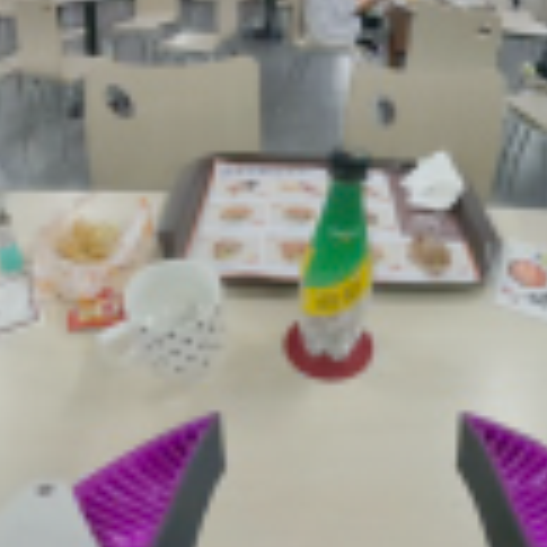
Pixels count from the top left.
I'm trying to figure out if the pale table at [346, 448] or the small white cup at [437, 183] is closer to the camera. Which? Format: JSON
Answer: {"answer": "pale table"}
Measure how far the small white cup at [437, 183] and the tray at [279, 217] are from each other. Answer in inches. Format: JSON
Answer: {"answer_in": 9.4}
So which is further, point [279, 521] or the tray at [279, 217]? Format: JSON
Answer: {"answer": "tray at [279, 217]"}
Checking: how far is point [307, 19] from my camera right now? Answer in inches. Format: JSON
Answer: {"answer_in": 94.1}
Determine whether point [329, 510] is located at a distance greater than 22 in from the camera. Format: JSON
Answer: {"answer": false}
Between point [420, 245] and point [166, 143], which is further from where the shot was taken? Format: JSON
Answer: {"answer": "point [166, 143]"}
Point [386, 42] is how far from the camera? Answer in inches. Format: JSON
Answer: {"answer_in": 98.3}
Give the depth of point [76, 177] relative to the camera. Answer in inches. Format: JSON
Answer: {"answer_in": 89.6}
